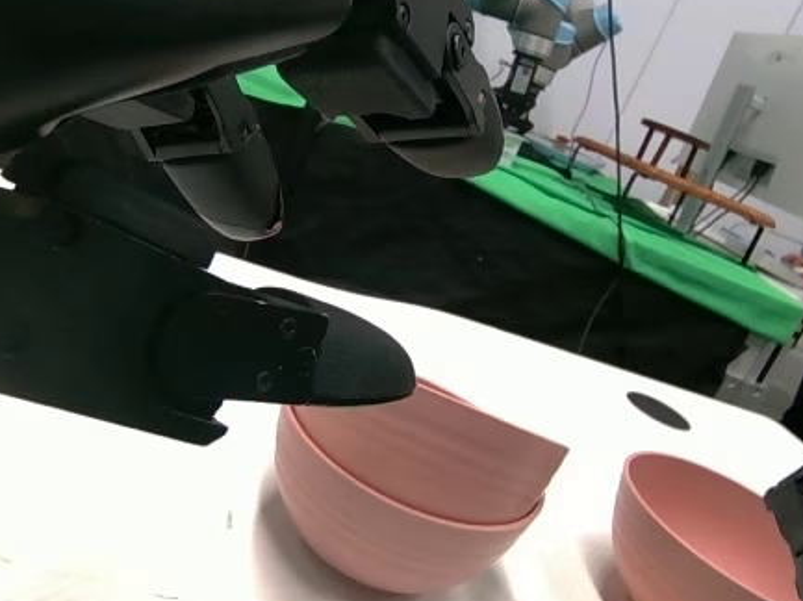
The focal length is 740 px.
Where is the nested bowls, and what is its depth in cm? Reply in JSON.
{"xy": [412, 492], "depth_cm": 26.4}
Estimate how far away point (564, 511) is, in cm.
42.0
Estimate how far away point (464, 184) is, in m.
0.960
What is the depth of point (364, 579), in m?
0.275
